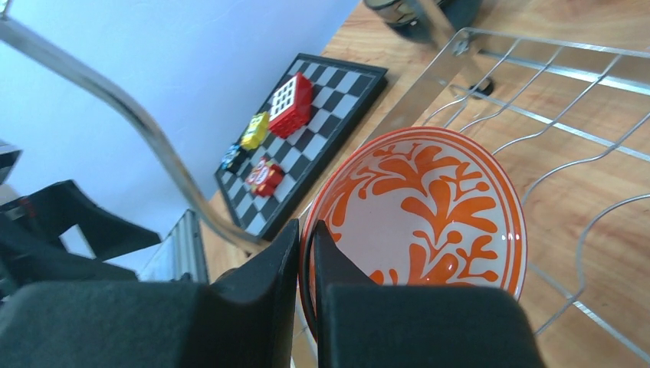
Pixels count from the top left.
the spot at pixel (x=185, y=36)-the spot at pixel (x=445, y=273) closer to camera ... The spot at pixel (x=445, y=273)
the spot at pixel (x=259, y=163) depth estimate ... 0.521 metres
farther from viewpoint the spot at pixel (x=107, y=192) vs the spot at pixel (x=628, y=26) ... The spot at pixel (x=107, y=192)
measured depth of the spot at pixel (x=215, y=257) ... 0.566 metres
